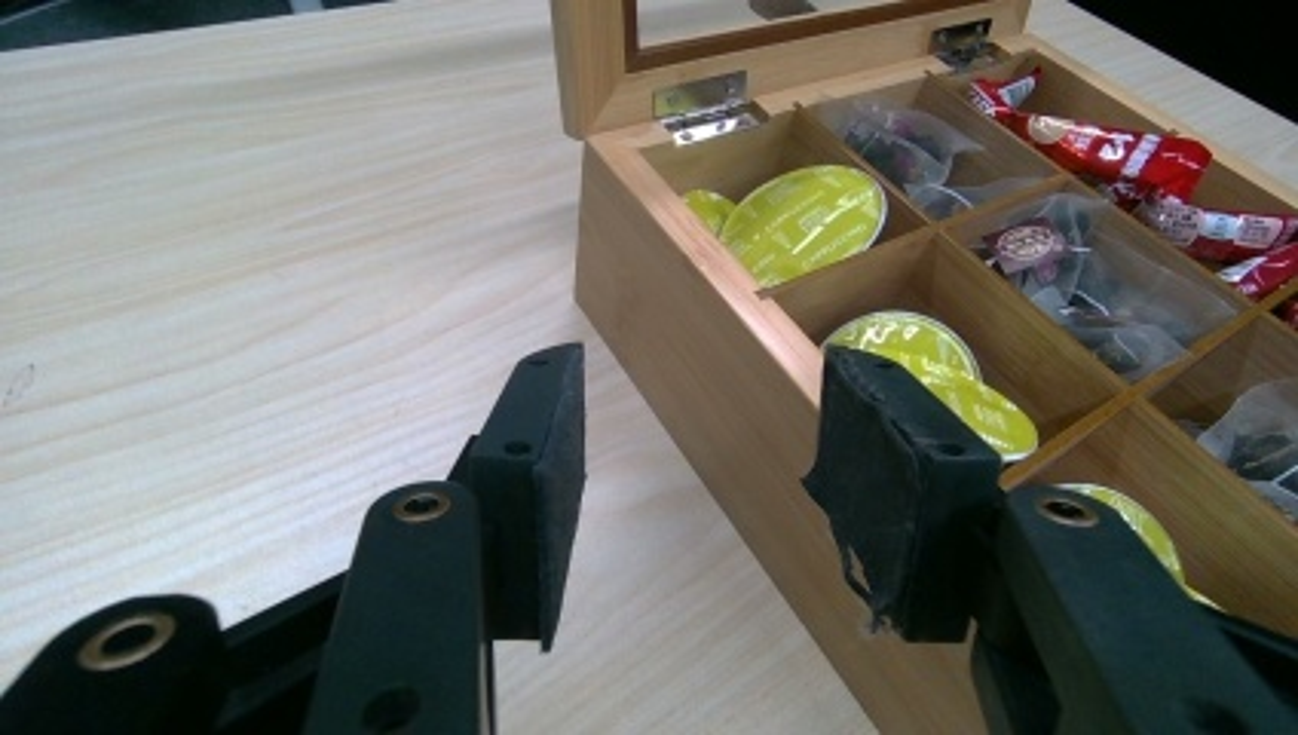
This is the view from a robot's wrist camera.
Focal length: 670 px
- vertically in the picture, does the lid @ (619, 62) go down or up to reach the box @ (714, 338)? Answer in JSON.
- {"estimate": "down"}
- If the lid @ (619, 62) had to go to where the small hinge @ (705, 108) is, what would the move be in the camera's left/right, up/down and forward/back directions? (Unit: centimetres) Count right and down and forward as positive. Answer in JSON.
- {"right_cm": 2.8, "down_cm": 0.5, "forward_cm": 2.3}
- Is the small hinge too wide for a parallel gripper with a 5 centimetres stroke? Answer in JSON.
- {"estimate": false}
